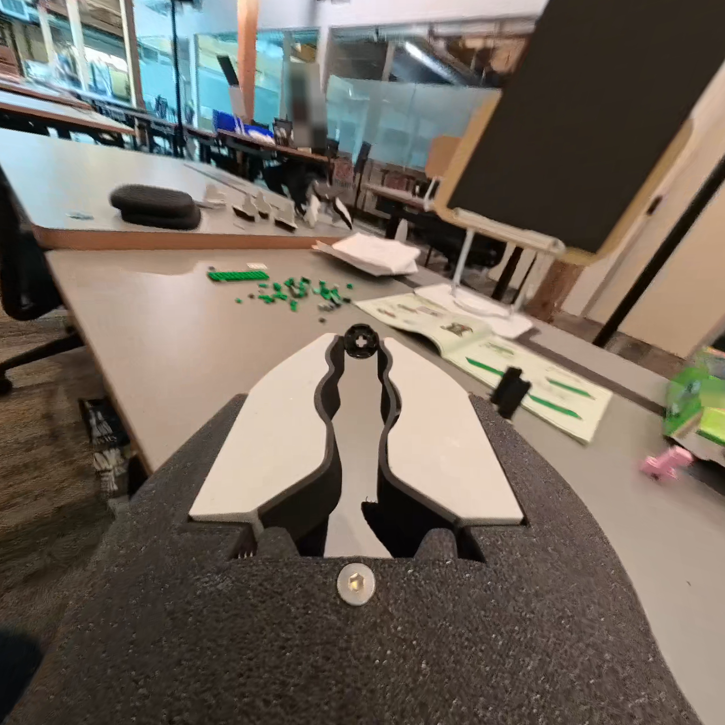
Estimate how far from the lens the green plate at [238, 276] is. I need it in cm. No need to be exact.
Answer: 53 centimetres
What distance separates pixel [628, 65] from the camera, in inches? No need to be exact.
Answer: 19 inches
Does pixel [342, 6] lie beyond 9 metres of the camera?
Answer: no
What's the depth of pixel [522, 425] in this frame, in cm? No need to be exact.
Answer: 37 centimetres
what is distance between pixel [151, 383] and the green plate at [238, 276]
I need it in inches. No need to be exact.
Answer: 11 inches
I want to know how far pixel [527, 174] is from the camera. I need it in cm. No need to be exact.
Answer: 56 centimetres
